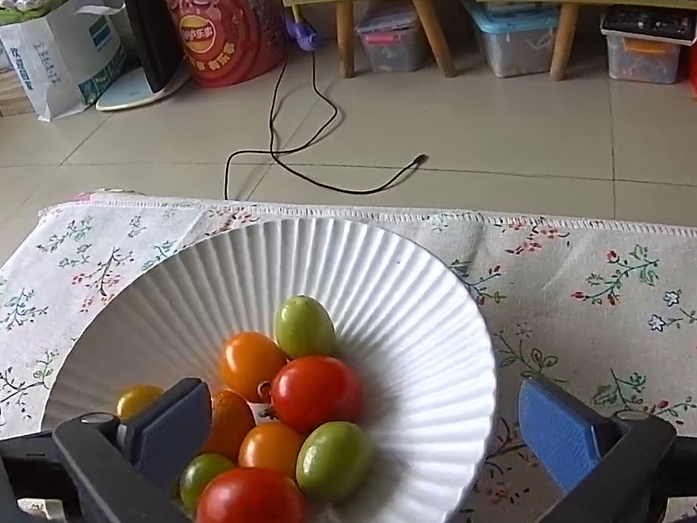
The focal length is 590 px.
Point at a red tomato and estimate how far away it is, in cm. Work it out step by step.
Location: (314, 391)
Edge pixels: (272, 403), (359, 381)
Size in pixels = sqrt((359 - 272)**2 + (403 - 381)**2) = 90 px
Physical size ~ 3.8 cm
Depth = focal length * physical size / size in pixels = 590 * 3.8 / 90 = 24.9 cm
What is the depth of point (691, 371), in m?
0.248
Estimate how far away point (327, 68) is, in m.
1.276
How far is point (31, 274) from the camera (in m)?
0.402
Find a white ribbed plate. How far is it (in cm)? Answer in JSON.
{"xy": [411, 331], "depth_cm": 26.3}
